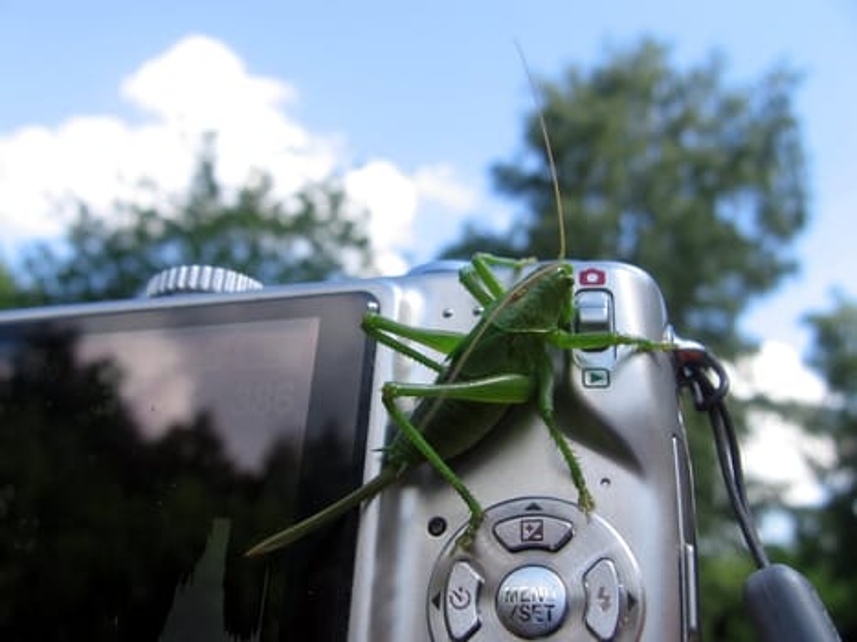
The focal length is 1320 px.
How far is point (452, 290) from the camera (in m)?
0.153
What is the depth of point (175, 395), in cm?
15.4
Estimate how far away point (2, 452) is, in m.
0.161
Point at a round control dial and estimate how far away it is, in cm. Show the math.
Location: (199, 281)
Edges: (147, 283), (257, 281)
Size in the image = sqrt((257 - 147)^2 + (283 - 281)^2) = 110 px
Physical size: about 1.4 cm
Distance = focal length * physical size / size in the image = 1320 * 1.4 / 110 = 16.8 cm
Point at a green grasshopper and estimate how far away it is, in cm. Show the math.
Location: (478, 378)
Edges: (257, 554), (573, 276)
Size in the image = sqrt((573 - 257)^2 + (554 - 276)^2) = 421 px
Physical size: about 4.7 cm
Distance = focal length * physical size / size in the image = 1320 * 4.7 / 421 = 14.7 cm
